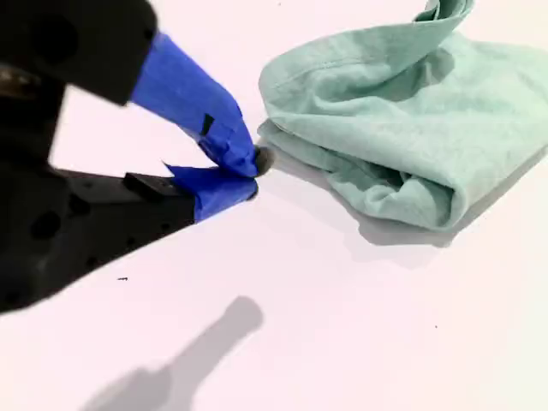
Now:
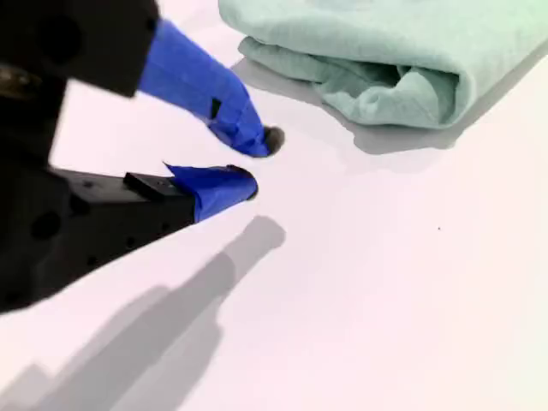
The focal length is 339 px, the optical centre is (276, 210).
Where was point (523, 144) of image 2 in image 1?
[511, 251]
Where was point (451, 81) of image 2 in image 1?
[448, 193]
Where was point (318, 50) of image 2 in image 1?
[332, 146]
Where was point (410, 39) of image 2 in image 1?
[414, 152]
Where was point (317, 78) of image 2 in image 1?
[327, 167]
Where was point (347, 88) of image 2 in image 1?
[354, 181]
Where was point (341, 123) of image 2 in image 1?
[347, 210]
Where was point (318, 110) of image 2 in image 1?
[326, 194]
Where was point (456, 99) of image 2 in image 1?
[452, 209]
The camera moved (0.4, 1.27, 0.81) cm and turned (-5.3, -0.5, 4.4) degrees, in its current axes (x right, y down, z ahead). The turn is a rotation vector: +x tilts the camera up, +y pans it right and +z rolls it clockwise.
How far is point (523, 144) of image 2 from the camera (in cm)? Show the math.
Same point in image 1: (511, 251)
Lens distortion: small
With the camera's turn undone = (511, 251) rotated by (5.3, 0.5, -4.4) degrees = (516, 201)
Shift in y = 201 − 144 = 57 px
Pixels from centre = 201 − 210 = -9 px
Depth = (focal length × move down − pixels from centre × move ahead) / shift = (339 × 1.27 − (-9) × 0.81) / 57 = (430.53 − (-7.29)) / 57 = 437.82 / 57 = 7.7 cm
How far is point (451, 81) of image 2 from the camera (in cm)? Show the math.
Same point in image 1: (448, 193)
Lens distortion: small
With the camera's turn undone = (448, 193) rotated by (5.3, 0.5, -4.4) degrees = (451, 148)
Shift in y = 148 − 81 = 67 px
Pixels from centre = 148 − 210 = -62 px
Depth = (focal length × move down − pixels from centre × move ahead) / shift = (339 × 1.27 − (-62) × 0.81) / 67 = (430.53 − (-50.22)) / 67 = 480.75 / 67 = 7.2 cm
